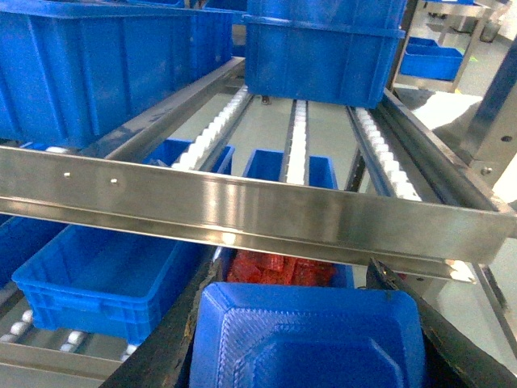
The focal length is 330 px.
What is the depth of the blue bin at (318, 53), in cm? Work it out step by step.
True span: about 32.3 cm
Opposite edges: (246, 53), (393, 53)
Apparent span = 393 - 246 = 147 px
Depth = focal length * true span / apparent span = 330 * 32.3 / 147 = 72.5 cm
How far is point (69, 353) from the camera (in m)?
0.712
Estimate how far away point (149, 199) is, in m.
0.376
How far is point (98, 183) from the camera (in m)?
0.372
